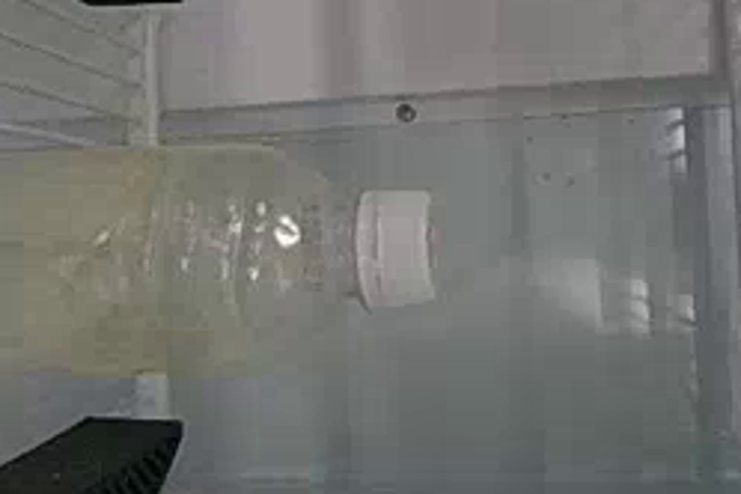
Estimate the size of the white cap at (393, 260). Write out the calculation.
Actual span ≈ 2.9 cm
Opposite edges: (391, 191), (395, 304)
Span in the image = sqrt((395 - 391)^2 + (304 - 191)^2) = 113 px
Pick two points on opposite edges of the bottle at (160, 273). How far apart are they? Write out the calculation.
Actual span ≈ 5.8 cm
Opposite edges: (160, 150), (160, 370)
Span in the image = 370 - 150 = 220 px
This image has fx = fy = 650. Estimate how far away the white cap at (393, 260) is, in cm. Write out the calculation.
Distance from the camera = focal length * actual span / span in the image = 650 * 2.9 / 113 = 16.7 cm
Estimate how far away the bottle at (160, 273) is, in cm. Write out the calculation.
Distance from the camera = focal length * actual span / span in the image = 650 * 5.8 / 220 = 17.1 cm
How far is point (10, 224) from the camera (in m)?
0.161
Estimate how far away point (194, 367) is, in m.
0.168
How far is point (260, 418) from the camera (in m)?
0.336
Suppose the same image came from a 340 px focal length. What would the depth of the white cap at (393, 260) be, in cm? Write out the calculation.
Distance from the camera = focal length * actual span / span in the image = 340 * 2.9 / 113 = 8.7 cm
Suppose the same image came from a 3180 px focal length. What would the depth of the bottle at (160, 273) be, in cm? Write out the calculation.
Distance from the camera = focal length * actual span / span in the image = 3180 * 5.8 / 220 = 83.8 cm
